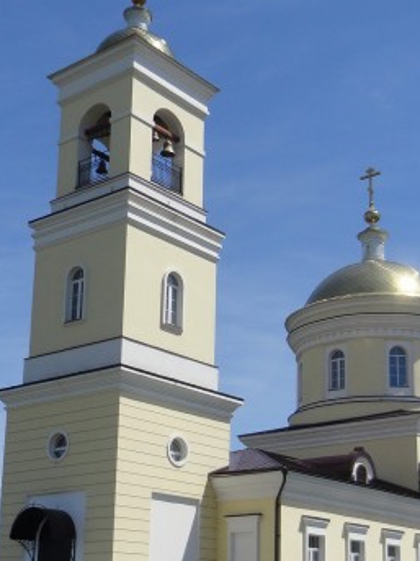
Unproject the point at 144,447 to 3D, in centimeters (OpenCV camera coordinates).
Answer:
(-167, 425, 2493)

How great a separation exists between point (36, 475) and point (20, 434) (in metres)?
1.44

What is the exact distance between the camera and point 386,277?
3895 cm

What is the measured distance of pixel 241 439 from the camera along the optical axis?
39.3 m

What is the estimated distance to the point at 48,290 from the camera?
92.0 ft

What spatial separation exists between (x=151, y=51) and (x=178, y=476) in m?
11.9

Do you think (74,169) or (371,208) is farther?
(371,208)

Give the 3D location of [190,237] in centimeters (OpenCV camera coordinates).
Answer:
(-55, -118, 2835)

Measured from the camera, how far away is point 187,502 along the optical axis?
25926mm

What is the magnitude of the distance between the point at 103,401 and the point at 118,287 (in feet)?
10.3

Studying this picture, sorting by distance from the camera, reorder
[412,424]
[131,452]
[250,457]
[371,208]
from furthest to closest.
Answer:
[371,208]
[412,424]
[250,457]
[131,452]

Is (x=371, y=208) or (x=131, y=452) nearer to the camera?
(x=131, y=452)

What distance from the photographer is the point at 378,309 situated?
37708mm

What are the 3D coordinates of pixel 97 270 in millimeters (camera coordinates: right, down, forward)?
(-3022, -238, 26807)

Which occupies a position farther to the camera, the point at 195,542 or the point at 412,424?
the point at 412,424

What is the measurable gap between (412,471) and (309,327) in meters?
7.47

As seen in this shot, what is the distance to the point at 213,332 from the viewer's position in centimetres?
2853

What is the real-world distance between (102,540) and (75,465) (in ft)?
7.53

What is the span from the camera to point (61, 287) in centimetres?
2774

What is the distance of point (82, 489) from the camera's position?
24.5 metres

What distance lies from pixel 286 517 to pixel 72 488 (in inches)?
229

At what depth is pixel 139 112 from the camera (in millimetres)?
27946

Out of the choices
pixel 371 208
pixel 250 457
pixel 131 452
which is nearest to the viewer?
pixel 131 452
